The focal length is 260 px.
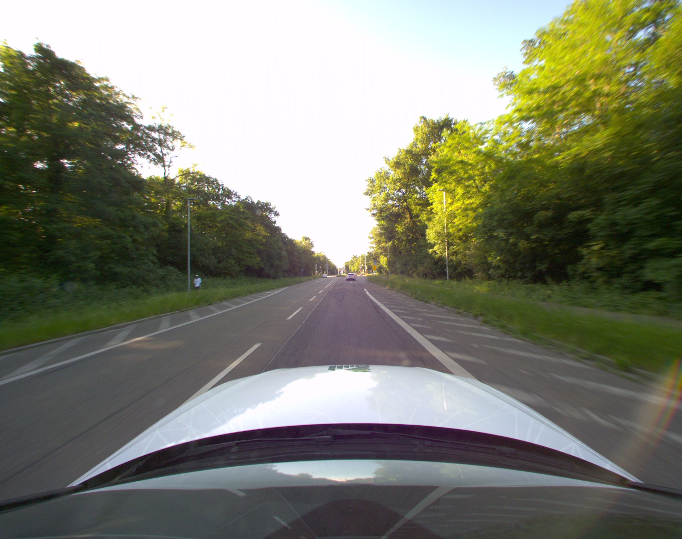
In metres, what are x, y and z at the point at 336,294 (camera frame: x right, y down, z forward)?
(-0.66, 1.96, 18.86)

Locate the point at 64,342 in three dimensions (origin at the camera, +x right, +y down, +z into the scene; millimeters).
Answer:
(-8255, 2161, 7500)

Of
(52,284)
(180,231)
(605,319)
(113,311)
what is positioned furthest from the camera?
(180,231)

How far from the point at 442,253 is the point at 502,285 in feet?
28.7

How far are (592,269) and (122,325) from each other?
18027 mm

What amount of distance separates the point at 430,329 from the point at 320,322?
3.34 m

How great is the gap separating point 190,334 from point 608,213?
1456 centimetres

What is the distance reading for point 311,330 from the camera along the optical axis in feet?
22.7

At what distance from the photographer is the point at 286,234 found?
7283cm

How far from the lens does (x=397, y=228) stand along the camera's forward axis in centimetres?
3864

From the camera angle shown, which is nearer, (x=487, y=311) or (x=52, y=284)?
(x=487, y=311)

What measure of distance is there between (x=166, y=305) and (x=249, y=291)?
1074cm

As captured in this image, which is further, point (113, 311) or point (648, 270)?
point (113, 311)

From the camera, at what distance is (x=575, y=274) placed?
12.2 meters

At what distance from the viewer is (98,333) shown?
338 inches

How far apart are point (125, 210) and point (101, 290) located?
532 centimetres

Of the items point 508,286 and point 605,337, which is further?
point 508,286

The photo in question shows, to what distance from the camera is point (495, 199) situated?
11.1 metres

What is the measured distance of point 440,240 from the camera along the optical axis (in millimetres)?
23699

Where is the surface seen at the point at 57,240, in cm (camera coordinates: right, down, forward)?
(-1871, -174, 1656)

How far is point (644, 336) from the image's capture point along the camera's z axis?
4.23 meters

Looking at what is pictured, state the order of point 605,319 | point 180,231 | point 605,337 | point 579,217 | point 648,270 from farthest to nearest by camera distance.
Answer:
point 180,231, point 579,217, point 648,270, point 605,319, point 605,337

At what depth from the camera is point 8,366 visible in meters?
5.28
